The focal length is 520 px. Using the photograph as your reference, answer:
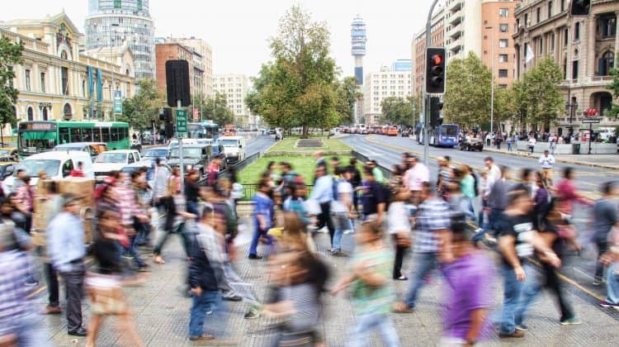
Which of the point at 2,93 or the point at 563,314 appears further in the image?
the point at 2,93

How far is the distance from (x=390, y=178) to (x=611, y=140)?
137ft

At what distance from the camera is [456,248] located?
498 cm

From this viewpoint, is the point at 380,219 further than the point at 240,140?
No

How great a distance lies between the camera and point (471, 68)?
2349 inches

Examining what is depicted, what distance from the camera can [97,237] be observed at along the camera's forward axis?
18.2 ft

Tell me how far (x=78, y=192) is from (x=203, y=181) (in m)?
5.99

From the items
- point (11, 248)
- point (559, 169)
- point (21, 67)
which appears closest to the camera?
point (11, 248)

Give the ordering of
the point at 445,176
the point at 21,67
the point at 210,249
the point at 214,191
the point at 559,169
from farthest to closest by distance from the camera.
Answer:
the point at 21,67, the point at 559,169, the point at 445,176, the point at 214,191, the point at 210,249

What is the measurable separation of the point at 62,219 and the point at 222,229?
1.89 m

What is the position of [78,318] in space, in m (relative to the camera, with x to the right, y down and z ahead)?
(-2.92, 1.83, 6.54)

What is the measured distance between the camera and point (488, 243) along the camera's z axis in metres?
11.3

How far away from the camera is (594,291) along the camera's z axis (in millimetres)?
8203

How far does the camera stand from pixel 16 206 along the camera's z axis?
26.3 feet

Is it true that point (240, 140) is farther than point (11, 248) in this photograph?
Yes

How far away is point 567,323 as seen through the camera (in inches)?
269

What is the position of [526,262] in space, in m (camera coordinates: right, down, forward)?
(2.76, 1.13, 6.57)

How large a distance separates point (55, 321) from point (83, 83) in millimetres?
66408

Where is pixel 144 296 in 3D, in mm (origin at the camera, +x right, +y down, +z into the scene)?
(-2599, 1925, 8125)

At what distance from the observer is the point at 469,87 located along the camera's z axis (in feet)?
193

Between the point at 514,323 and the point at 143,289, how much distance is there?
5.63 m

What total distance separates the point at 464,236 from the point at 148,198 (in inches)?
336

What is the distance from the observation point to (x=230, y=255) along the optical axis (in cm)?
727
